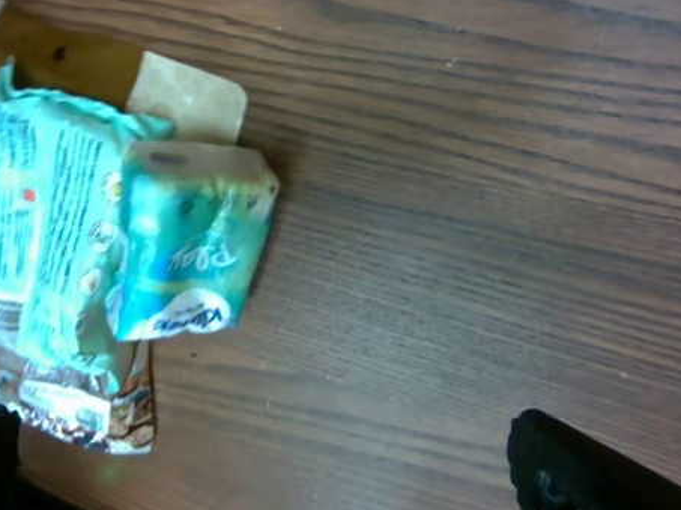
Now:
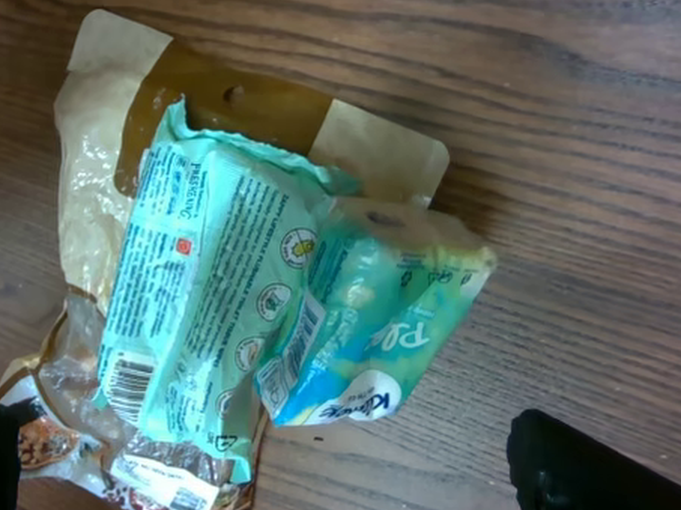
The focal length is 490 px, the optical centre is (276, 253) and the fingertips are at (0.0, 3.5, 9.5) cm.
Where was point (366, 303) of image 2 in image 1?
[154, 230]
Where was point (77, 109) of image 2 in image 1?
out of view
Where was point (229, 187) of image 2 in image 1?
[53, 139]
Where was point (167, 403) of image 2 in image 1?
[35, 331]
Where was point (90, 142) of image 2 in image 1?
out of view
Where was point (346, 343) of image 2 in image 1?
[149, 266]
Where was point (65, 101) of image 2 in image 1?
out of view
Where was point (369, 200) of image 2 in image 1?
[171, 142]
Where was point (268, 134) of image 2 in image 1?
[91, 88]
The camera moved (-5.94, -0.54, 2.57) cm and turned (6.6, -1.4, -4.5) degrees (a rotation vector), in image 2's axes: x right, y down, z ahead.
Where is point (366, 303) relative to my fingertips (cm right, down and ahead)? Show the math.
In image 1: (154, 230)
Lens distortion: small
With the camera's turn undone = (154, 230) rotated by (-6.6, 1.4, 4.5) degrees = (167, 277)
Shift in x = 167 - 366 = -199 px
Pixels from centre = 167 - 276 = -109 px
Depth = (focal length * move right - pixels from centre * move ahead) / shift = (490 * (-5.94) - (-109) * 2.57) / (-199) = (-2910.6 - (-280.13)) / (-199) = -2630.47 / (-199) = 13.2 cm
Right of the camera = (x - centre x) * depth / focal length = (366 - 276) * 13.2 / 490 = 2.4 cm
Down from the camera = (y - centre y) * depth / focal length = (303 - 253) * 13.2 / 490 = 1.3 cm
Offset = (right, down, depth) - fingertips = (2.4, 1.3, 13.2) - (0.0, 3.5, 9.5) = (2.4, -2.2, 3.7) cm
Is that point where the fingertips would close? no
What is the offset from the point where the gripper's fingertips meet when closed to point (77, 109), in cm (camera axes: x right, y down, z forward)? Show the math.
In image 1: out of view, so can't triangulate
Depth: about 19.2 cm
Right of the camera = (x - centre x) * depth / focal length = (77 - 276) * 19.2 / 490 = -7.8 cm
Down from the camera = (y - centre y) * depth / focal length = (109 - 253) * 19.2 / 490 = -5.6 cm
Offset = (right, down, depth) - fingertips = (-7.8, -5.6, 19.2) - (0.0, 3.5, 9.5) = (-7.8, -9.1, 9.7) cm
Is that point where the fingertips would close? no
